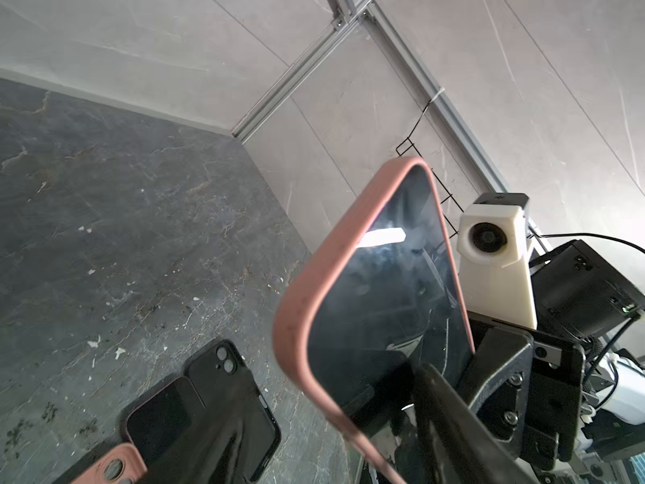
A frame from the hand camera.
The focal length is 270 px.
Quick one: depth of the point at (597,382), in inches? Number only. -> 11.5
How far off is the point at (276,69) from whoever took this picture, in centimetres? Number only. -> 68.4
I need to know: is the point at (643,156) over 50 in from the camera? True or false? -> false
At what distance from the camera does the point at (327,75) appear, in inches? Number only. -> 27.9
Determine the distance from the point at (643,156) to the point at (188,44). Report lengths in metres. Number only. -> 0.907
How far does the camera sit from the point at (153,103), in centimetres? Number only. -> 54.3
